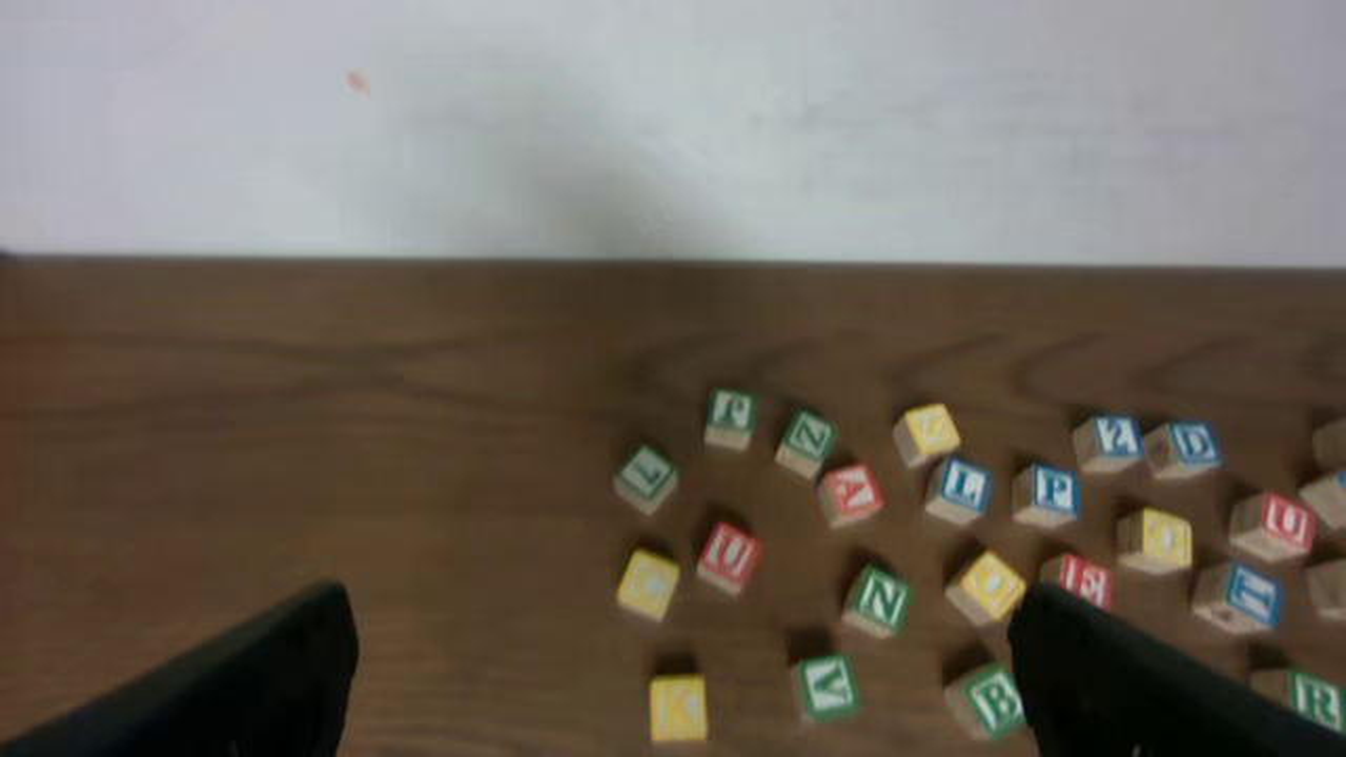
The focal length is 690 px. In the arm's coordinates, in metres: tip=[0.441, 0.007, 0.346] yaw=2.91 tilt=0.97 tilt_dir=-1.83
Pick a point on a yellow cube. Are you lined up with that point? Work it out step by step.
Yellow cube: pixel (680, 722)
Going straight down, the gripper lands at: (648, 725)
Offset right in the image ~ 0.016 m
Offset up in the image ~ 0.000 m
Image right, in the arm's axes = (cos(yaw), sin(yaw)) = (cos(2.91), sin(2.91)) = (-0.973, 0.230)
Image up, in the arm's axes = (-sin(yaw), cos(yaw)) = (-0.230, -0.973)
Move = offset right * image right + offset up * image up = 0.016 * (-0.973, 0.230) + 0.000 * (-0.230, -0.973) = (-0.016, 0.004) m
Goal = tip + move = (0.441, 0.007) + (-0.016, 0.004) = (0.425, 0.011) m
Distance to move = sqrt((-0.016)**2 + 0.004**2) = 0.016 m
Lined up (within 0.02 m)? 0.016 < 0.02, so yes
